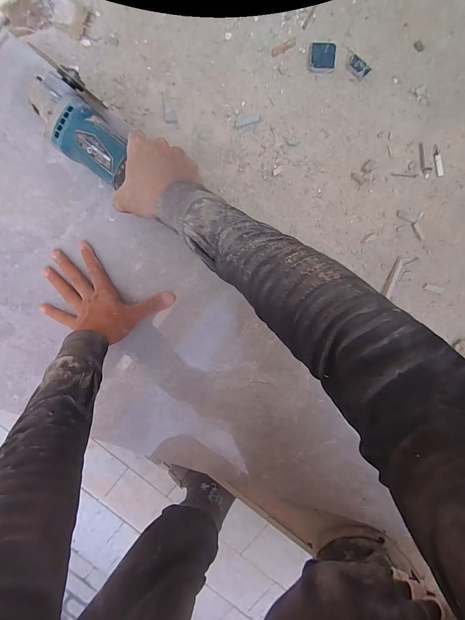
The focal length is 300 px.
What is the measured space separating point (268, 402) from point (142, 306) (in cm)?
22.3

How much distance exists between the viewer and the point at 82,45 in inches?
18.71

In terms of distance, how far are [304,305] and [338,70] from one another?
46.3 cm

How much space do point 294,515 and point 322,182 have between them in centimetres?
52.2

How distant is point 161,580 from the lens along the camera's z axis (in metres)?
0.355

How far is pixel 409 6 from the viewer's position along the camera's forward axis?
1.467 ft

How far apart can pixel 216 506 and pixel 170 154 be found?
0.528 meters

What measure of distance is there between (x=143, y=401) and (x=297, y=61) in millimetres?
574

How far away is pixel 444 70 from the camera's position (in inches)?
17.84

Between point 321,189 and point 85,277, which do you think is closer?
point 85,277

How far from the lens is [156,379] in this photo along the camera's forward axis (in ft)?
1.408

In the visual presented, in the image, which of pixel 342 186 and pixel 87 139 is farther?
pixel 342 186

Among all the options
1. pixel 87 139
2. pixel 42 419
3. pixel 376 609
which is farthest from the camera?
pixel 87 139

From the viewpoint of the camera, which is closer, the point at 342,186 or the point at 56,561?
the point at 56,561

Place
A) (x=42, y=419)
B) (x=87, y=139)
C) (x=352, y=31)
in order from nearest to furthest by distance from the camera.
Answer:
(x=42, y=419) → (x=87, y=139) → (x=352, y=31)

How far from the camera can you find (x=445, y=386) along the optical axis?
0.509ft

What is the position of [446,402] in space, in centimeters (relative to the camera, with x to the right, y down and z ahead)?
(10.8, 4.6, 14.8)

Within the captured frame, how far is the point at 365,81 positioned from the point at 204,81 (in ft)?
0.833

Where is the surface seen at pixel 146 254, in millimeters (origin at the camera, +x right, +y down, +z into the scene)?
(-121, -78, 419)

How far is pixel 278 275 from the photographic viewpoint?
0.730ft

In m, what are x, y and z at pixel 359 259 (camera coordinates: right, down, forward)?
(0.209, -0.084, 0.488)

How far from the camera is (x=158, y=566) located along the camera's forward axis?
0.361m

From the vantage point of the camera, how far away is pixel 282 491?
0.437 meters
